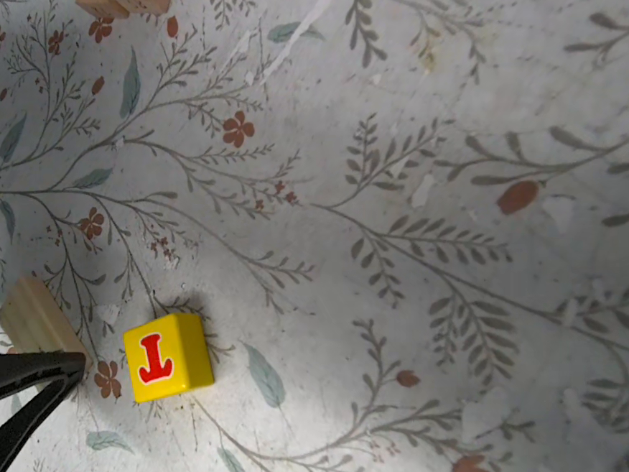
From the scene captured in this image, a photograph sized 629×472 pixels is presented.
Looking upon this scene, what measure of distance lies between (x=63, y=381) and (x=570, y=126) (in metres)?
0.199

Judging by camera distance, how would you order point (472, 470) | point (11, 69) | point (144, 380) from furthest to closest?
point (11, 69), point (144, 380), point (472, 470)

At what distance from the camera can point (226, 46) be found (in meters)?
0.213

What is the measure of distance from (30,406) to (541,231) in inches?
7.74

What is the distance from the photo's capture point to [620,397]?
0.151 metres

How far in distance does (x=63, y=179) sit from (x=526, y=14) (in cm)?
20.5

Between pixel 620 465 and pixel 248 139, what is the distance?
6.01 inches

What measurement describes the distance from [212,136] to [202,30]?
4.6cm

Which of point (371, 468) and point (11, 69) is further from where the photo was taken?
point (11, 69)

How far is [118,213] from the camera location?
0.732ft

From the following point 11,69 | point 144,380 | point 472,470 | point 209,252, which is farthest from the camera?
point 11,69

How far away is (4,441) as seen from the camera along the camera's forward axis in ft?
0.546

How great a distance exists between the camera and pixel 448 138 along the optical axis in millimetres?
177

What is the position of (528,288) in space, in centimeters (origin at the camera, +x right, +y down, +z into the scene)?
(5.9, 1.6, 16.2)

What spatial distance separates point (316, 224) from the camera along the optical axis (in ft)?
0.615

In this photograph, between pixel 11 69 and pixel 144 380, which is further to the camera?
pixel 11 69

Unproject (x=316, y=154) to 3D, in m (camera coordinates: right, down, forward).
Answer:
(-0.002, -0.028, 0.192)

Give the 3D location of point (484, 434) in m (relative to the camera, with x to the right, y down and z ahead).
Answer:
(0.049, 0.057, 0.159)

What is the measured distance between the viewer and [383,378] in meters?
0.171

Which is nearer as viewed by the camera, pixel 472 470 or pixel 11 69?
pixel 472 470

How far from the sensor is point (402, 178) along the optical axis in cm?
18.0

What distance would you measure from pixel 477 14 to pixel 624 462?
5.08 inches

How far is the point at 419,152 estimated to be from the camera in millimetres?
179
